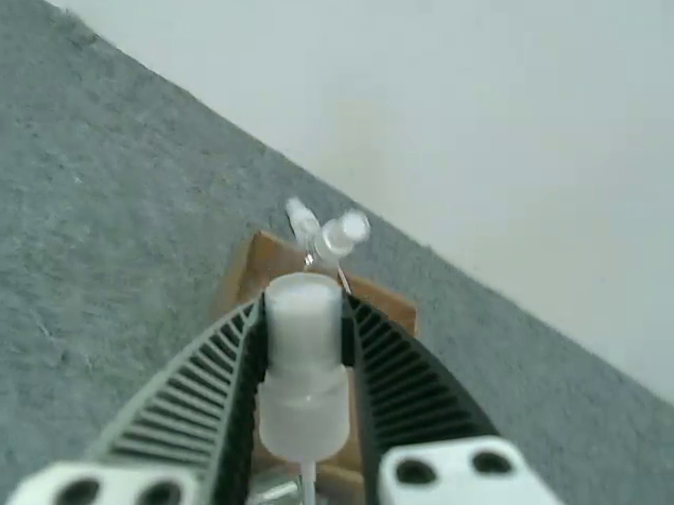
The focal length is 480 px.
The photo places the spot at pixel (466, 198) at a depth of 21 inches.
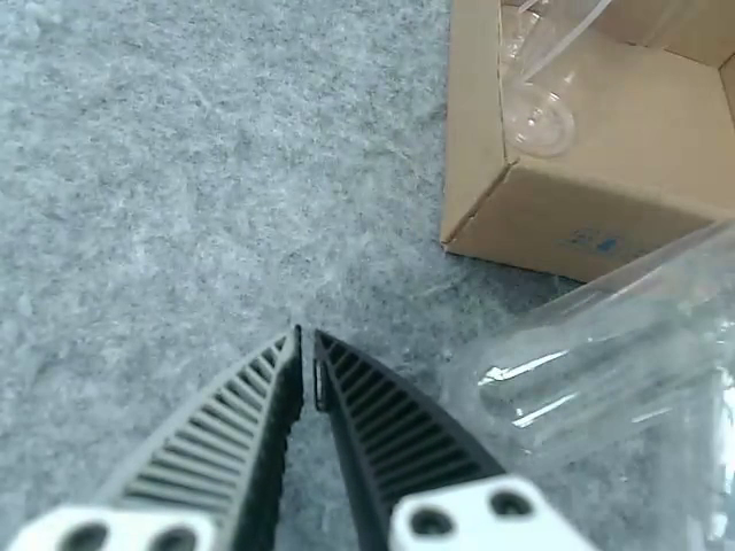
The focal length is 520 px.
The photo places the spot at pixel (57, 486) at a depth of 5 inches.
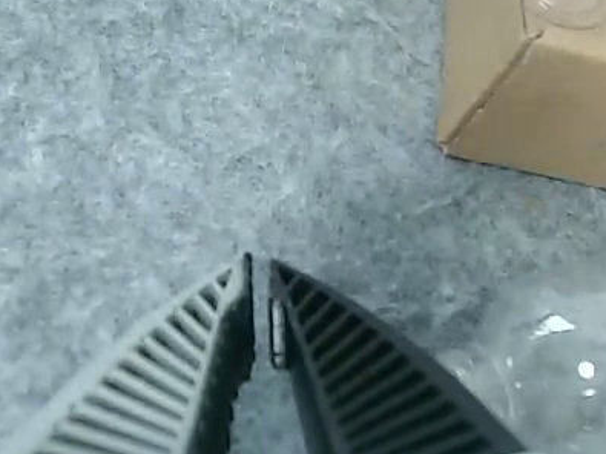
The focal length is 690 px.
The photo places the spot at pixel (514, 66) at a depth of 6 inches.
